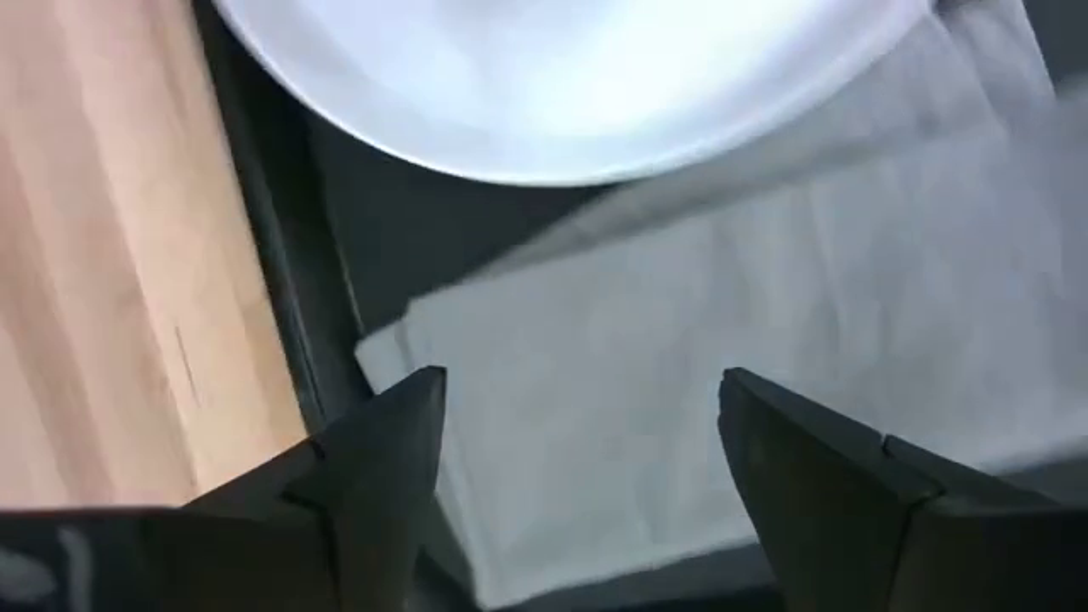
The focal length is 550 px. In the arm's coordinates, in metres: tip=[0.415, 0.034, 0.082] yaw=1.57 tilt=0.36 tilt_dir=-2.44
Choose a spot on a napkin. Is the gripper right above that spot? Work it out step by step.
Napkin: at (680, 323)
Spot straight below the gripper: (630, 341)
Offset right in the picture ≈ 0.016 m
Offset up in the picture ≈ 0.007 m
Picture right, in the arm's axes = (cos(yaw), sin(yaw)) = (cos(1.57), sin(1.57)) = (0.001, 1.000)
Picture up, in the arm's axes = (-sin(yaw), cos(yaw)) = (-1.000, 0.001)
Move = offset right × picture right + offset up × picture up = 0.016 × (0.001, 1.000) + 0.007 × (-1.000, 0.001) = (-0.007, 0.016) m
New position = tip + move = (0.415, 0.034) + (-0.007, 0.016) = (0.408, 0.050) m
Distance to move = √((-0.007)² + 0.016²) = 0.017 m
Lined up (within 0.02 m)? 0.017 < 0.02, so yes
